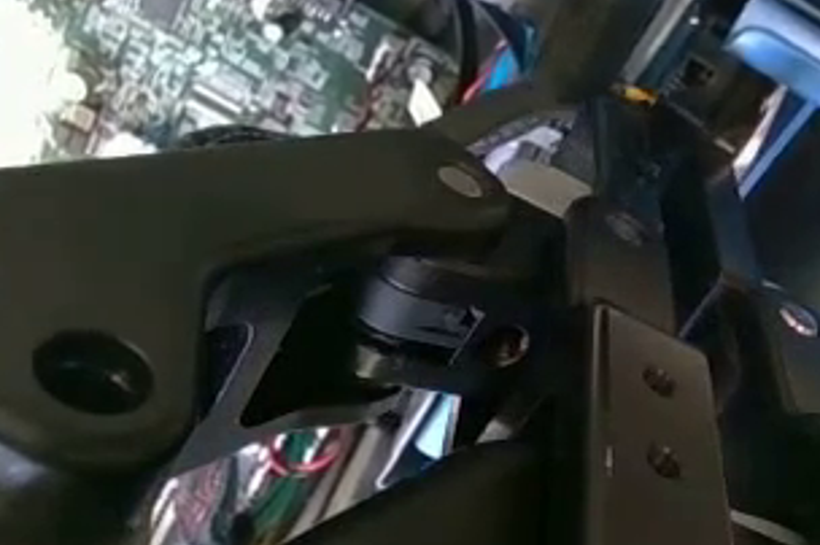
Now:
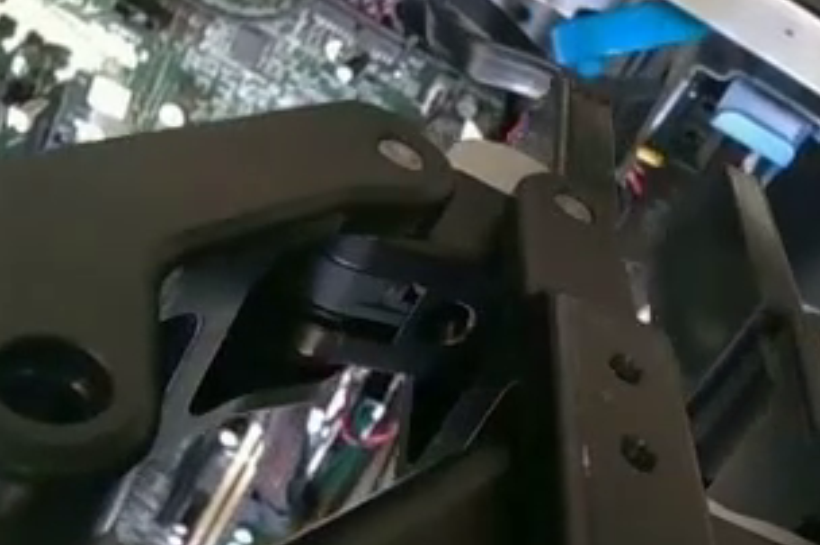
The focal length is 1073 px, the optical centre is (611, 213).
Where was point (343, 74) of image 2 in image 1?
[273, 33]
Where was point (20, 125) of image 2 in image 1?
out of view
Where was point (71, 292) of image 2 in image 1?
on the gripper
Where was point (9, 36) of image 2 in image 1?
out of view
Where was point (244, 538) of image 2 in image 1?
out of view
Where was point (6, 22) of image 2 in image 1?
out of view
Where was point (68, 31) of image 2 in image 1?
out of view
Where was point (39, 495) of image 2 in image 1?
on the gripper
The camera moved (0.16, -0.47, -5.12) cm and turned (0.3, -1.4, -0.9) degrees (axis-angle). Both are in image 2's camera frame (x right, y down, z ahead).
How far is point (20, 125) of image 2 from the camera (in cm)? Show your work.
Match in image 1: out of view, so can't triangulate
Depth ~ 35.9 cm
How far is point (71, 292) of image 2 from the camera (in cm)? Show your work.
Match in image 1: it moves with the camera, so can't triangulate
Depth ~ 7.7 cm
